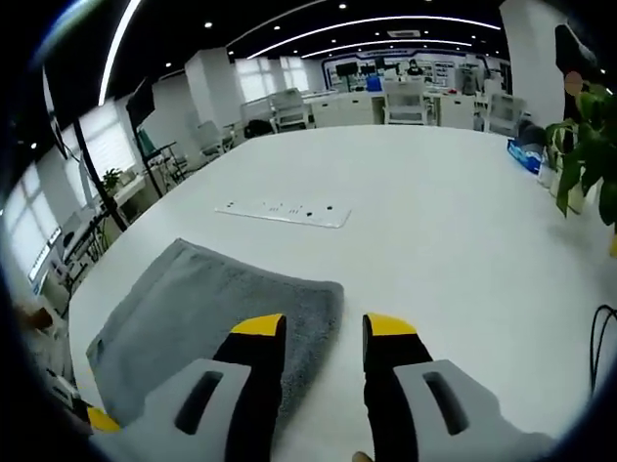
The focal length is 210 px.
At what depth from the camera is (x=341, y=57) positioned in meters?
4.826

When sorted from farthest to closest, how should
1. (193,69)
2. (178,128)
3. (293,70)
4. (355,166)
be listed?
(293,70), (178,128), (193,69), (355,166)

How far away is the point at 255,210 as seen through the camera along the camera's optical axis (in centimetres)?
38.2

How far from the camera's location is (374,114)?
6.811 ft

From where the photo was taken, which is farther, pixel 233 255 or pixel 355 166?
pixel 355 166

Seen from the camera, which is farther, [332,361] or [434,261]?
[434,261]

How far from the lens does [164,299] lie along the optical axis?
0.250 metres

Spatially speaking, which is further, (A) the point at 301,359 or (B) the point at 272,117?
(B) the point at 272,117

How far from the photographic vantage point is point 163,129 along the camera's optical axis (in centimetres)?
331.1

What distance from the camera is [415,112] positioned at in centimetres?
179.9

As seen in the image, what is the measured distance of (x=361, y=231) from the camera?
0.894 feet

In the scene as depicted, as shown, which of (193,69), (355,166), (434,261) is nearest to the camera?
(434,261)

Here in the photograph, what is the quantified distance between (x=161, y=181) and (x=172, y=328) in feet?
7.190

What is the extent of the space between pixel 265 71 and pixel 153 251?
6285 millimetres

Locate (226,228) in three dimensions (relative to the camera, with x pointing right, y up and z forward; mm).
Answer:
(-151, 5, 361)

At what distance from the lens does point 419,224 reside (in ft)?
0.830

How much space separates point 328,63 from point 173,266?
23.910 feet

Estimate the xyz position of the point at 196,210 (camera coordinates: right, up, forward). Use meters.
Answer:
(-0.282, 0.049, 0.462)

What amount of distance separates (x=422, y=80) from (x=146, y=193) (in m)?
3.986

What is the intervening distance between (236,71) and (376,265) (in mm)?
5740

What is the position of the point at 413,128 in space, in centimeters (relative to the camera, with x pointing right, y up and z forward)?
(37.2, 36.6, 60.6)

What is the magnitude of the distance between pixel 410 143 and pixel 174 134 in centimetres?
488.9

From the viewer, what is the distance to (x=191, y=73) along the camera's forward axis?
291.7 centimetres
